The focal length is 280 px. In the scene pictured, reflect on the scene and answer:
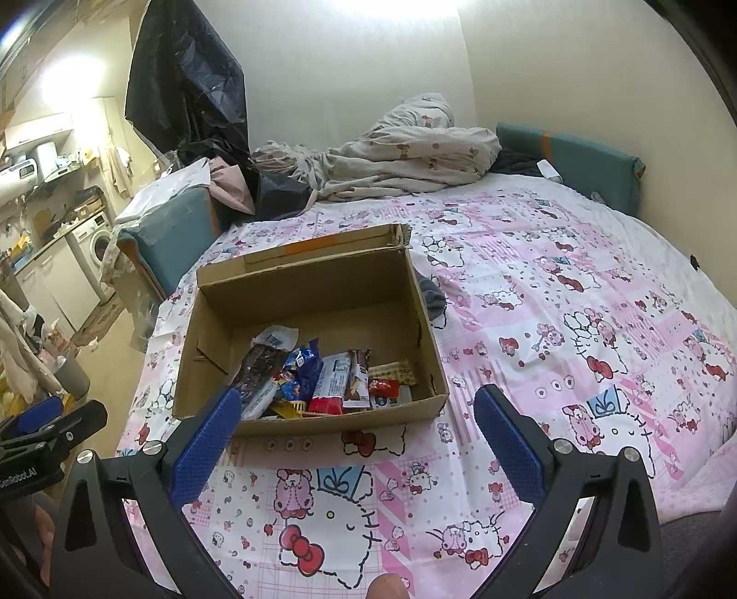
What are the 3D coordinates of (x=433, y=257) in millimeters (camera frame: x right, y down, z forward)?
(151, -96, 542)

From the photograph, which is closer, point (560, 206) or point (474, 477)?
point (474, 477)

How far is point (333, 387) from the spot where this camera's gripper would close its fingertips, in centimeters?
18.8

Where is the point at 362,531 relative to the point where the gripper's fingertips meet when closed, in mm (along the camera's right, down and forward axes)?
(4, 178, 80)

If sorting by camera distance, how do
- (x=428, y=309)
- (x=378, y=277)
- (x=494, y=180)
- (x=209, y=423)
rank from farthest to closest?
1. (x=494, y=180)
2. (x=428, y=309)
3. (x=378, y=277)
4. (x=209, y=423)

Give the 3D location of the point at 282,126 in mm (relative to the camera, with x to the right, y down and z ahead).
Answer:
(-430, -1032, 1358)

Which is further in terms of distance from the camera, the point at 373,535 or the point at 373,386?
the point at 373,386

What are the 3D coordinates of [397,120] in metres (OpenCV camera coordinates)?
(0.179, -0.816, 1.049)

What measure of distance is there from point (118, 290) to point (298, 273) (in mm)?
923

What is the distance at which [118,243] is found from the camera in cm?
46.7

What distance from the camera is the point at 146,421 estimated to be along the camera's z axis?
337mm

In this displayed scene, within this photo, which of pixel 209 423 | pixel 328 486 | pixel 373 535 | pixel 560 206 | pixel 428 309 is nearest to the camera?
pixel 209 423

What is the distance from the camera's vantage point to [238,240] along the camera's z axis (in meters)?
0.849

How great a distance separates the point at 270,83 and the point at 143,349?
1.508 m

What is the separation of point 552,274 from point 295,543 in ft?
1.893

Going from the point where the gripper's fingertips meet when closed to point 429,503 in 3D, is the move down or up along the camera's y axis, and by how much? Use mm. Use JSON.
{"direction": "down", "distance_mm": 154}

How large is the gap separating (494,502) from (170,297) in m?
0.735

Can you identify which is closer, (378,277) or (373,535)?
(373,535)

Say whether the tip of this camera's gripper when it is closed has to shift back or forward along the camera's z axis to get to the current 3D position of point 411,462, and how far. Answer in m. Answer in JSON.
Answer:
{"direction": "forward", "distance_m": 0.135}

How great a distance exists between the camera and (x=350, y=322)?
0.398 m

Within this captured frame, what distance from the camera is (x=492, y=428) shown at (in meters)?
0.088

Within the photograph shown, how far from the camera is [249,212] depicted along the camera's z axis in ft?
3.201

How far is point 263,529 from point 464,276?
0.485 m

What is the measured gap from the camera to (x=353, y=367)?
32.6 centimetres

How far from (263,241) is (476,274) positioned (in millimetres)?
592

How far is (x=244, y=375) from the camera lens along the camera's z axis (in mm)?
340

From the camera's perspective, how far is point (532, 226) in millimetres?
608
